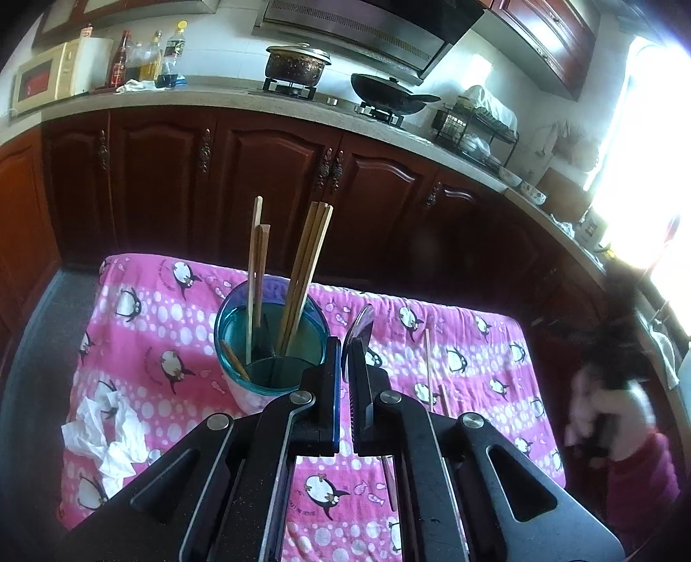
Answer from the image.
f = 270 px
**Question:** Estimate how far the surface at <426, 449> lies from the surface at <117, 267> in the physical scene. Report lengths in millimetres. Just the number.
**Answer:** 480

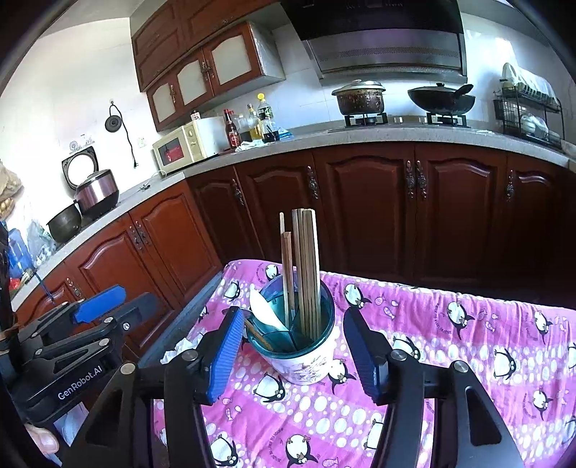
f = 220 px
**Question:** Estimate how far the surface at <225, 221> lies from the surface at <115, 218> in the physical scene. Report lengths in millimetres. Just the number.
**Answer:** 633

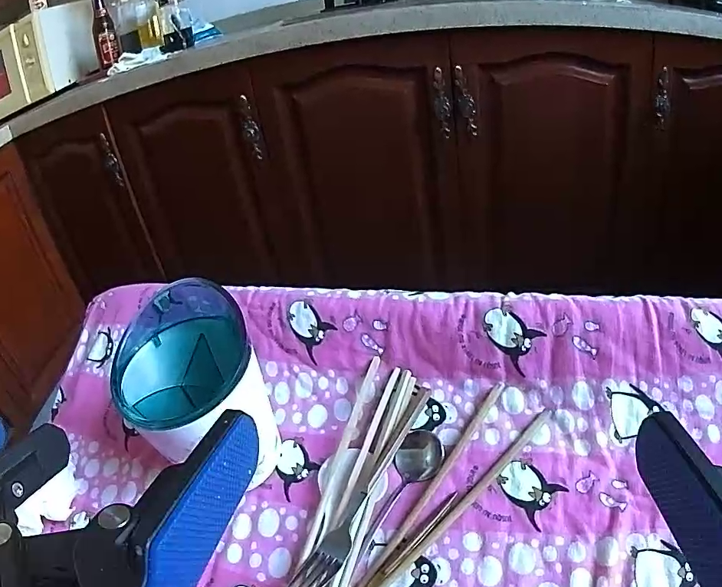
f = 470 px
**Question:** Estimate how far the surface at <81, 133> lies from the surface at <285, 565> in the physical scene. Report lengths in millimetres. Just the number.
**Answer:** 1118

